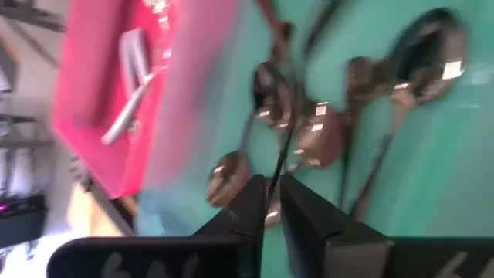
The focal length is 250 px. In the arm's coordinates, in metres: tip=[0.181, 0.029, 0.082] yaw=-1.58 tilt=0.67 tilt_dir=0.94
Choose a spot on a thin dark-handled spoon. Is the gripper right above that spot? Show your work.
Thin dark-handled spoon: pixel (282, 154)
Spot straight below the gripper: (327, 169)
Error right in the image ~ -0.038 m
Error up in the image ~ 0.010 m
Image right, in the arm's axes = (cos(yaw), sin(yaw)) = (cos(-1.58), sin(-1.58)) = (-0.009, -1.000)
Image up, in the arm's axes = (-sin(yaw), cos(yaw)) = (1.000, -0.009)
Move = error right * image right + error up * image up = -0.038 * (-0.009, -1.000) + 0.010 * (1.000, -0.009) = (0.010, 0.038) m
New position = tip + move = (0.181, 0.029) + (0.010, 0.038) = (0.191, 0.067) m
Length of the move = sqrt(0.010**2 + 0.038**2) = 0.039 m
Lined up (within 0.02 m)? 0.039 >= 0.02, so no
